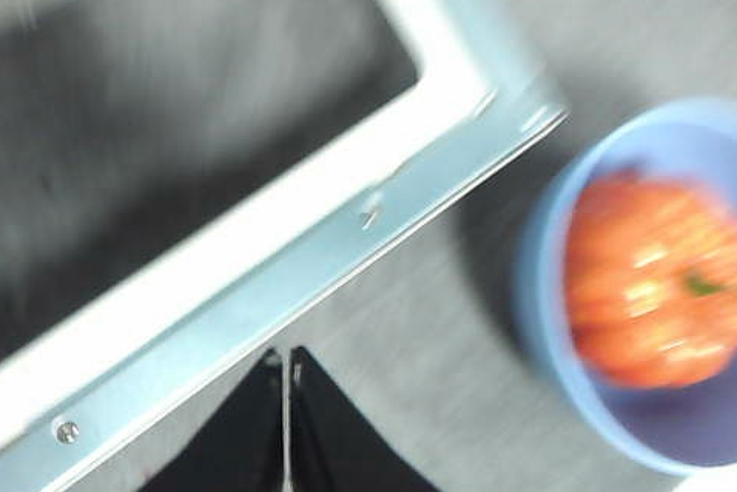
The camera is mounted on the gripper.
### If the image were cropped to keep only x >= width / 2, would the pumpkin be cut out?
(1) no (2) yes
(1)

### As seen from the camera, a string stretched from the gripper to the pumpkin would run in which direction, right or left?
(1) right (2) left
(1)

